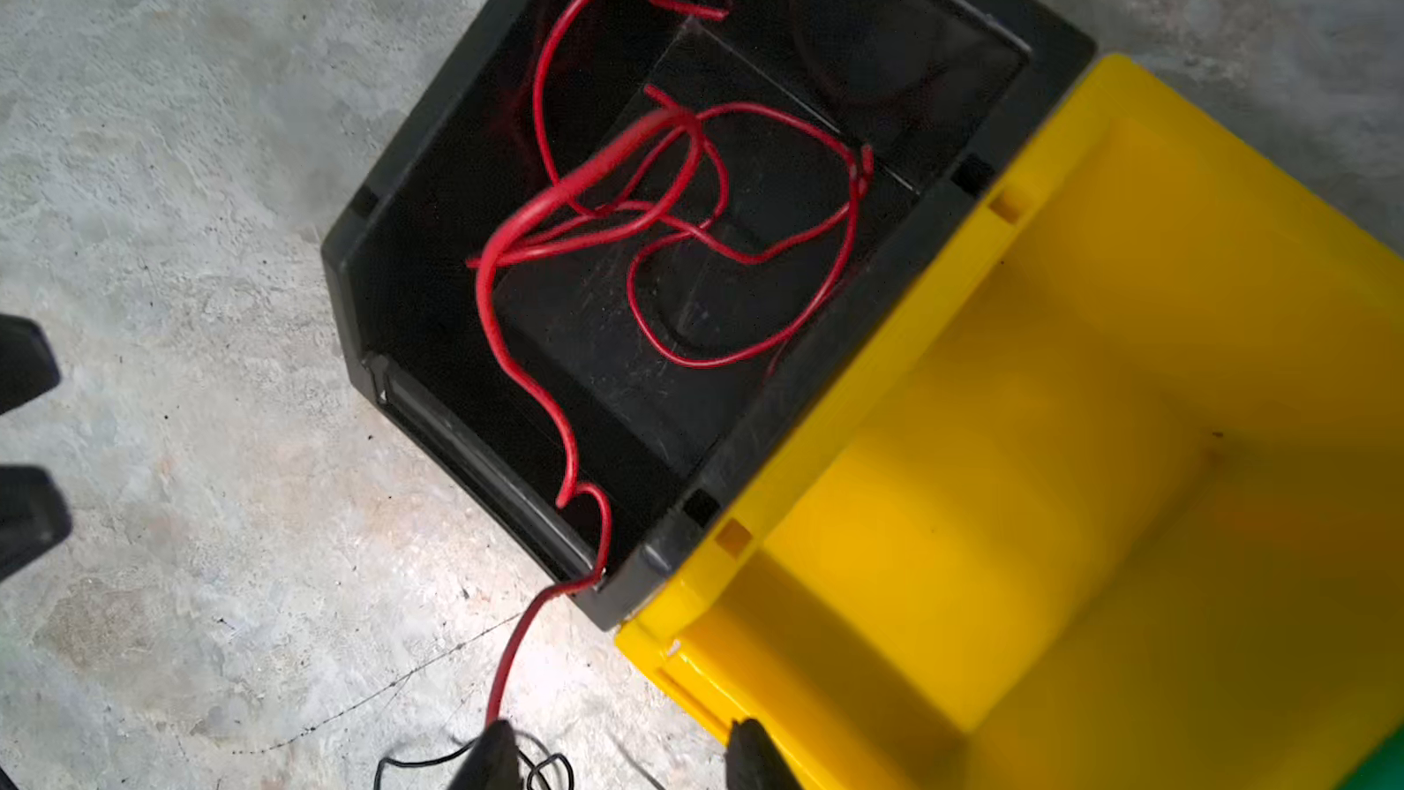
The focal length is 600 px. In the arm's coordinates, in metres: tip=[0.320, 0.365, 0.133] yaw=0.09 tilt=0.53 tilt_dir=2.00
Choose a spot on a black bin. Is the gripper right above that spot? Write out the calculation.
Black bin: pixel (874, 35)
Where the gripper would land: (657, 631)
Offset right in the picture ≈ 0.056 m
Offset up in the picture ≈ 0.143 m
Picture right, in the arm's axes = (cos(yaw), sin(yaw)) = (cos(0.09), sin(0.09)) = (0.996, 0.090)
Picture up, in the arm's axes = (-sin(yaw), cos(yaw)) = (-0.090, 0.996)
Move = offset right × picture right + offset up × picture up = 0.056 × (0.996, 0.090) + 0.143 × (-0.090, 0.996) = (0.043, 0.147) m
Target = tip + move = (0.320, 0.365) + (0.043, 0.147) = (0.363, 0.512) m
Length of the move = √(0.043² + 0.147²) = 0.153 m
Lined up (within 0.02 m)? 0.153 ≥ 0.02, so no
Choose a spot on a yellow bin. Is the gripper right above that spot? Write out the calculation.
Yellow bin: pixel (1062, 594)
Where the gripper would land: (657, 631)
Offset right in the picture ≈ 0.122 m
Offset up in the picture ≈ -0.001 m
Picture right, in the arm's axes = (cos(yaw), sin(yaw)) = (cos(0.09), sin(0.09)) = (0.996, 0.090)
Picture up, in the arm's axes = (-sin(yaw), cos(yaw)) = (-0.090, 0.996)
Move = offset right × picture right + offset up × picture up = 0.122 × (0.996, 0.090) + (-0.001) × (-0.090, 0.996) = (0.122, 0.010) m
Target = tip + move = (0.320, 0.365) + (0.122, 0.010) = (0.442, 0.375) m
Length of the move = √(0.122² + 0.010²) = 0.122 m
Lined up (within 0.02 m)? 0.122 ≥ 0.02, so no
